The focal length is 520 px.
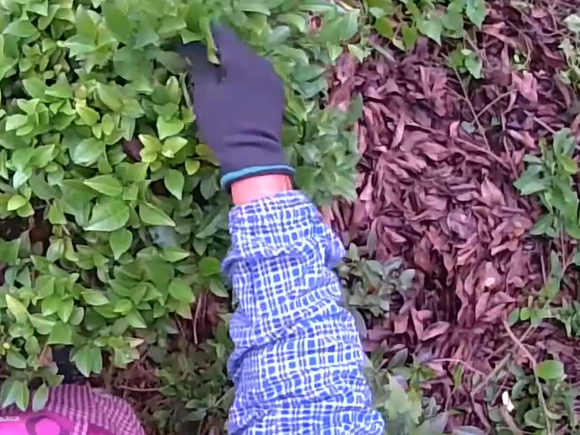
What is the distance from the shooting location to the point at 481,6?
1061mm

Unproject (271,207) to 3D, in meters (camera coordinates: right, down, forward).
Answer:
(-0.014, -0.008, 0.393)

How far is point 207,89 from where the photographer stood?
41.2cm

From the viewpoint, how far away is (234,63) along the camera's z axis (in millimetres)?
411

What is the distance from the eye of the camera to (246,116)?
0.415 m

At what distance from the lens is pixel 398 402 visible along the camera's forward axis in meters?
0.688

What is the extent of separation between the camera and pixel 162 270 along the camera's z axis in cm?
48.1

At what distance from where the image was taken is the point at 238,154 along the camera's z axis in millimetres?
413

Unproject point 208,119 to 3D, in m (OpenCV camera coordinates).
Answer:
(-0.064, -0.080, 0.415)

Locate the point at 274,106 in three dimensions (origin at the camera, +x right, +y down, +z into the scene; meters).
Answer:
(-0.011, -0.092, 0.430)

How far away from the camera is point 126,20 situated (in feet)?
1.340

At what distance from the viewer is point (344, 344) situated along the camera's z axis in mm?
375
